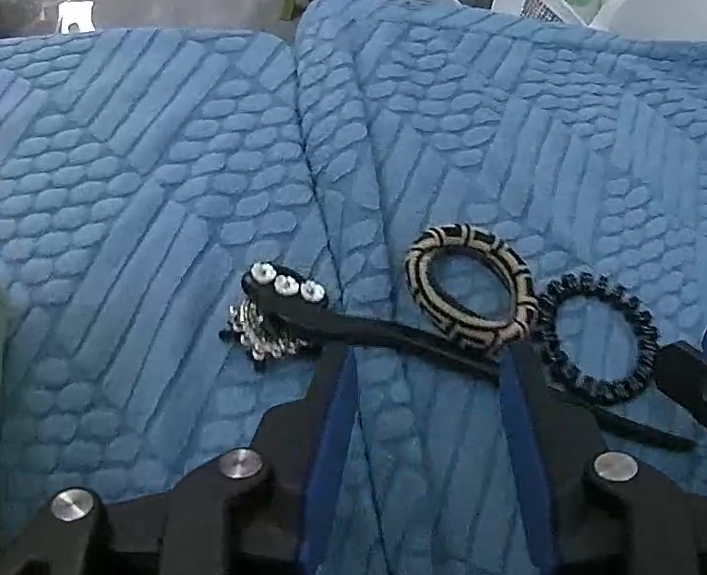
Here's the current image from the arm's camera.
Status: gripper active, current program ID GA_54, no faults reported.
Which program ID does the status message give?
GA_54
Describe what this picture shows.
A gripper with two jaws is over a blue quilted cloth, on which lie a long black item with shiny decorations at one end and two ring-shaped bands.
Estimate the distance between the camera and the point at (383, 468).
166 mm.
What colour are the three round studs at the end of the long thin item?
White or silvery
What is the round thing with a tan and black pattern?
A patterned ring, like a bangle or hair tie
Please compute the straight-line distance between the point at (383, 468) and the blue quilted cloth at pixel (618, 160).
181 mm.
